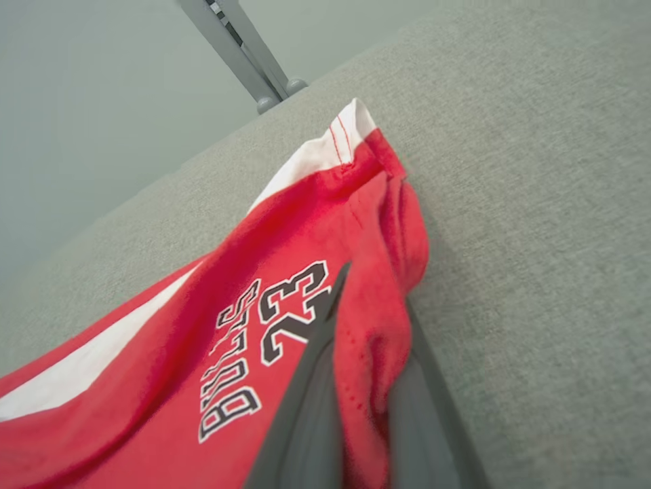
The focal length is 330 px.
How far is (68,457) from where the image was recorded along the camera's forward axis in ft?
0.499

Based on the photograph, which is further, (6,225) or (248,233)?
(6,225)

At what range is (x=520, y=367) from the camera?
102 mm

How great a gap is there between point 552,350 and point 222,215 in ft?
0.658

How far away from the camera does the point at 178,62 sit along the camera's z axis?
60.0 cm

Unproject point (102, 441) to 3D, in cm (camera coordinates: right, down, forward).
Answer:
(-9.5, 8.4, 14.7)

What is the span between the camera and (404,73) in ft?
0.737

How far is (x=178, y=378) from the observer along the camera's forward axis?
0.148 metres

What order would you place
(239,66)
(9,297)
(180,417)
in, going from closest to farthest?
(180,417) < (9,297) < (239,66)

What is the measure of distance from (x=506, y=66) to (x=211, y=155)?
0.251 m

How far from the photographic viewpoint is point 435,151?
0.552 ft

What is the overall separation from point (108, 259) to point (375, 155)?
25.4 centimetres

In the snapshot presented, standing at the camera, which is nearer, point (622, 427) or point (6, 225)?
point (622, 427)

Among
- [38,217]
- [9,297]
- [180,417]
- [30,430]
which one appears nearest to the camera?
[180,417]

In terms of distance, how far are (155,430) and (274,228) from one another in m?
0.094

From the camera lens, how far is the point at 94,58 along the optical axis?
57.9 centimetres

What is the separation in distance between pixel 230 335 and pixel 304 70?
0.618 meters

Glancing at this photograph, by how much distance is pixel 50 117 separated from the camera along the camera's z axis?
25.13 inches

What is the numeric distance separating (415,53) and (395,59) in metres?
0.016

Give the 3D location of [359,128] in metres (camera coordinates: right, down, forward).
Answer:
(0.015, -0.051, 0.145)

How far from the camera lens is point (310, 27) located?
579 millimetres

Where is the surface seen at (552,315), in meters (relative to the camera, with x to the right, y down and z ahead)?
(0.076, 0.024, 0.105)

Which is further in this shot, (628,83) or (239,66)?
(239,66)
